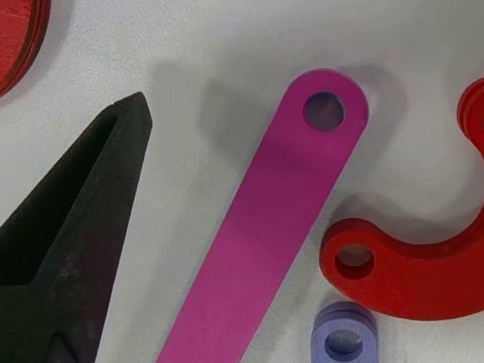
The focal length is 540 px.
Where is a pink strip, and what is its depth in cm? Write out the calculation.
Pixel: (300, 156)
Endpoints: (214, 240), (285, 276)
Size in the image = √((285 − 214)² + (276 − 240)²) = 80 px
Actual size ≈ 2.0 cm
Distance from the camera = focal length × actual size / size in the image = 540 × 2.0 / 80 = 13.5 cm
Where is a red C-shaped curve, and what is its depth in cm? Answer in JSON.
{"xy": [443, 280], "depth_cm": 13.8}
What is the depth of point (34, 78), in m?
0.140
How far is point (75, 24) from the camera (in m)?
0.136
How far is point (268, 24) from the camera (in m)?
0.133
